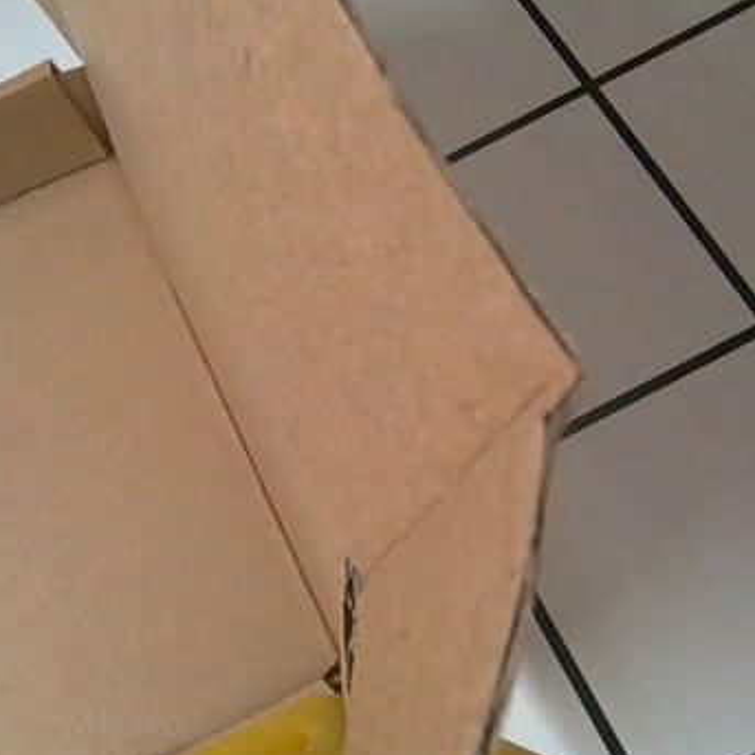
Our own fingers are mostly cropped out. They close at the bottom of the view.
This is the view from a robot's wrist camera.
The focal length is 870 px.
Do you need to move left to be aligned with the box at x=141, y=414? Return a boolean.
true
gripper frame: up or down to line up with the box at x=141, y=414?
down
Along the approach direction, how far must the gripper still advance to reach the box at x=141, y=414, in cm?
18.4 cm
